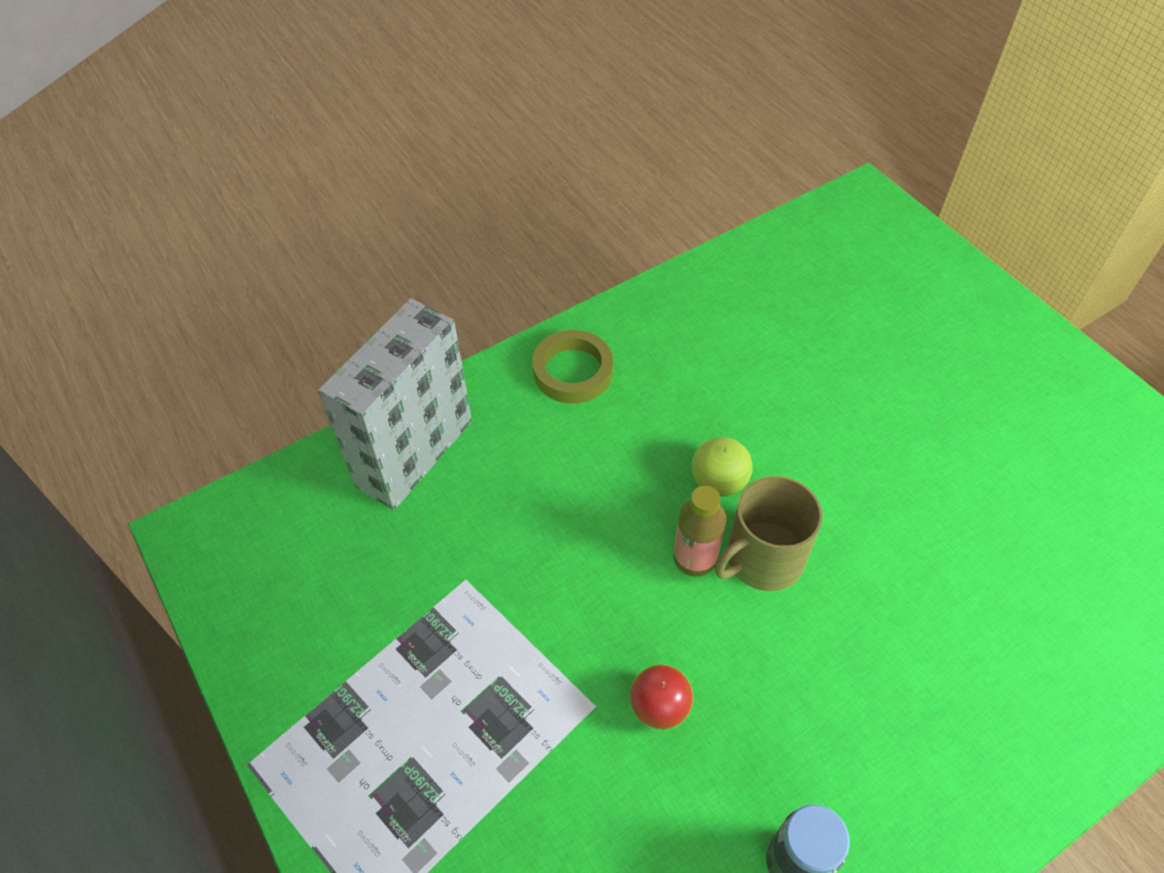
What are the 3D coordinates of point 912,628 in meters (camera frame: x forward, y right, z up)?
(1.071, 0.366, -0.212)

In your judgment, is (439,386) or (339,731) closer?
(339,731)

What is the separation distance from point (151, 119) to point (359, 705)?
2367 millimetres

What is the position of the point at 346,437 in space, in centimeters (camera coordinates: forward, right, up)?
(107.7, -26.2, -0.2)

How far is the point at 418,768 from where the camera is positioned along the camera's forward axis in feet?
3.240

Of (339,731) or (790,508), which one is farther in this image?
(790,508)

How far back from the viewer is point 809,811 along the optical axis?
0.857 m

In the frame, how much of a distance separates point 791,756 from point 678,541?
0.822 ft

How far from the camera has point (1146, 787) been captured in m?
1.700

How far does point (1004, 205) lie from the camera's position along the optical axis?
87.11 inches

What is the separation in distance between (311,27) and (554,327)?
222.6 centimetres

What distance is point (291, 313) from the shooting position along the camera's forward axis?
7.743 feet

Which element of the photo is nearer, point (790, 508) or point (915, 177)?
point (790, 508)

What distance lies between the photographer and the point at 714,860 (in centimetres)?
93.5

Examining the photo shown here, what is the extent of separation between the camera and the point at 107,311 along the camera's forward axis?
7.774ft

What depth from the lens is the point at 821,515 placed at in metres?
1.037

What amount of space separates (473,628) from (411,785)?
0.584 ft
